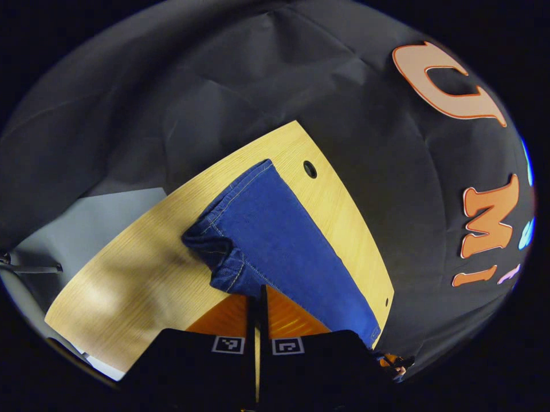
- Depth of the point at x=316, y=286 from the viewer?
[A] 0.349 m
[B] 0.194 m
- [A]
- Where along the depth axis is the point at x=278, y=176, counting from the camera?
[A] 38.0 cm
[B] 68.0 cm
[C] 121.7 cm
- [A]
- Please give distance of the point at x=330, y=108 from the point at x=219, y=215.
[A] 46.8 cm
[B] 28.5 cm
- [A]
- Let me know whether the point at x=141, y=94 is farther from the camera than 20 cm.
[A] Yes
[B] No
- [A]
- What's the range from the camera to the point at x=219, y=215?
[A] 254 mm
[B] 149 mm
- [A]
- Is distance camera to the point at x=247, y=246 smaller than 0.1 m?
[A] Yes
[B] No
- [B]
